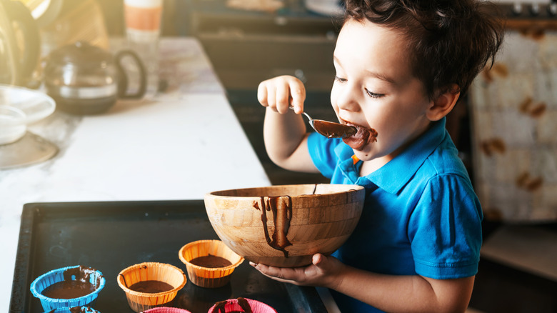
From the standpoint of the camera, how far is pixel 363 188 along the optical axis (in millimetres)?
817

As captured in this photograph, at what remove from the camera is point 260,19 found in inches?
112

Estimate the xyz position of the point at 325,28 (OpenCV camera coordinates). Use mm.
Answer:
(272, -730, 2982)

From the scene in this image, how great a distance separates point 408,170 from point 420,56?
197mm

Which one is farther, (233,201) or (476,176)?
(476,176)

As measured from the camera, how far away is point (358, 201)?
790 mm

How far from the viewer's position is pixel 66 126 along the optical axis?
1.50m

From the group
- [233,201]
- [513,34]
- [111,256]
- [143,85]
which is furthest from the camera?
[513,34]

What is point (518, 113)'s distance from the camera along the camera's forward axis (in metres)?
2.81

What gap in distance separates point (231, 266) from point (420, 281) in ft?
1.03

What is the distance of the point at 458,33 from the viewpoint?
84 centimetres

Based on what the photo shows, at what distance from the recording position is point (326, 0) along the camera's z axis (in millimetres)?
3000

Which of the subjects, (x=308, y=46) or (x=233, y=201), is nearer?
(x=233, y=201)

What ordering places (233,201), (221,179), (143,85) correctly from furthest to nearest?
(143,85)
(221,179)
(233,201)

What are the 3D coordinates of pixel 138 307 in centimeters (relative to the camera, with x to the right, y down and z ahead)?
(-20, 21, 73)

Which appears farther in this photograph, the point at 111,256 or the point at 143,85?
the point at 143,85

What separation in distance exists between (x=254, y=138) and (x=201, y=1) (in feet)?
3.02

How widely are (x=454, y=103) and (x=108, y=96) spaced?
1.08 meters

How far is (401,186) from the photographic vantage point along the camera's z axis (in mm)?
905

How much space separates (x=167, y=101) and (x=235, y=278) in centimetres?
107

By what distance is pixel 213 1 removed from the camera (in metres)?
2.99

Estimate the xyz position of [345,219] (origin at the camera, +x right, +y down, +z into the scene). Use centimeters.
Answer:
(10, 9, 77)

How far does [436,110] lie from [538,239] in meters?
2.39
